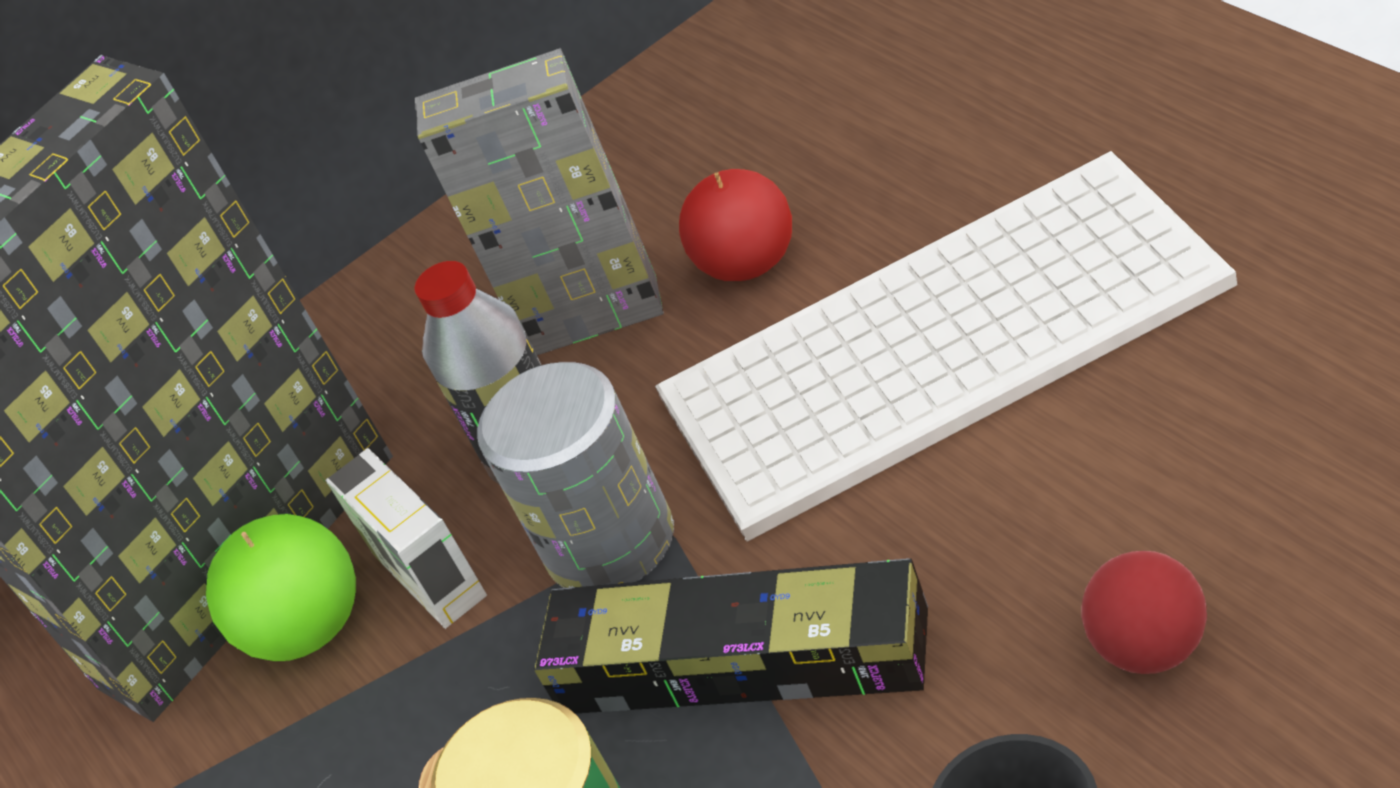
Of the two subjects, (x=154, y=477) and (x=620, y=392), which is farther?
(x=620, y=392)

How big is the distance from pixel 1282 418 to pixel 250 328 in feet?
1.782

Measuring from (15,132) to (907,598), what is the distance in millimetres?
494

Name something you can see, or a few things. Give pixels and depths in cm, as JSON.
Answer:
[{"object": "keyboard", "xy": [939, 341], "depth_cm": 110.7}]

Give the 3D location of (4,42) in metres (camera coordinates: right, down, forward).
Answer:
(-0.429, -0.217, 1.243)

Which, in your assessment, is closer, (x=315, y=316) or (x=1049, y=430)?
(x=1049, y=430)

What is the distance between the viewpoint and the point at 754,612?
981mm

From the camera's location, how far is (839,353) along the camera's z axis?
3.684 feet

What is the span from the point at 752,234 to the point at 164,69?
0.424 meters

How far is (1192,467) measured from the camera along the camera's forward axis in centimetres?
101.9

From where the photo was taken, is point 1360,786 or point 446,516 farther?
point 446,516

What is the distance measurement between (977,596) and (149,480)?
0.434 m

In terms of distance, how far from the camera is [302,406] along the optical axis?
1.127 m

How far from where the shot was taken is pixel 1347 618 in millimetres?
933

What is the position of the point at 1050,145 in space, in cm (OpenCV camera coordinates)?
(21.2, -15.0, 121.7)

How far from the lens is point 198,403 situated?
1.068 m

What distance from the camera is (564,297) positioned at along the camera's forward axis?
1192mm

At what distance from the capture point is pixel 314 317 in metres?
1.309
